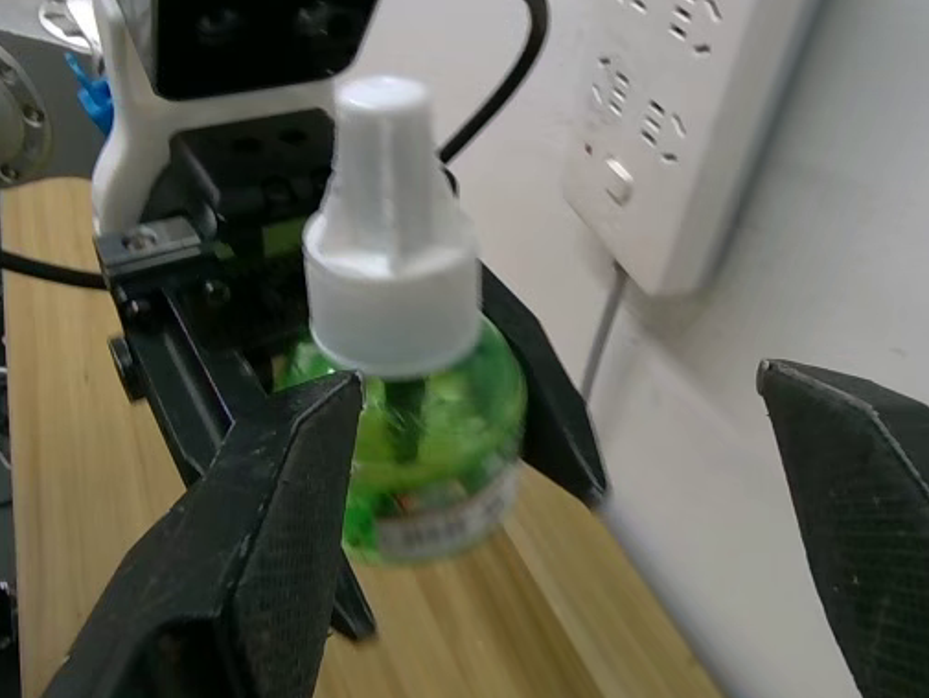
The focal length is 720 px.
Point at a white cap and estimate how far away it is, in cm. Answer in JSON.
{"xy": [390, 253], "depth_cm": 10.9}
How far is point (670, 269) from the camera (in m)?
0.294
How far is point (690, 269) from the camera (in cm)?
29.6
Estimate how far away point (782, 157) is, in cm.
25.3
